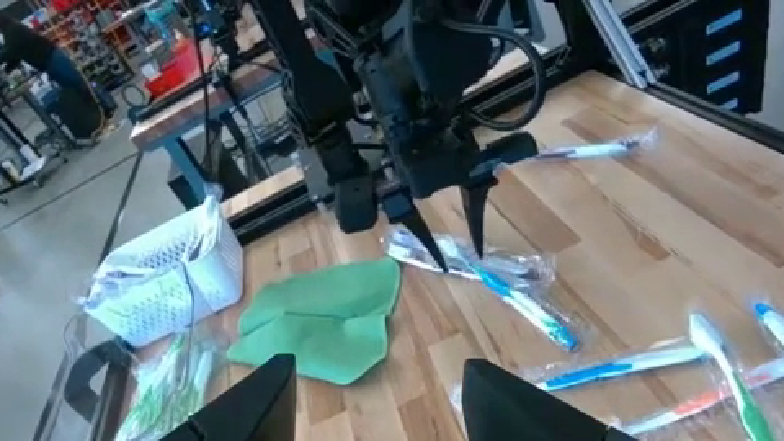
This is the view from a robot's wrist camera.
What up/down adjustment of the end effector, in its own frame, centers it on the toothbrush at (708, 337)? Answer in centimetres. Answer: 9.2 cm down
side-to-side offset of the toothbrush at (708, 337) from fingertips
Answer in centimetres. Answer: 24.5 cm right
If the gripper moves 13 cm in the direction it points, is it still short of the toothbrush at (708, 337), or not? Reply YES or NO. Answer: YES
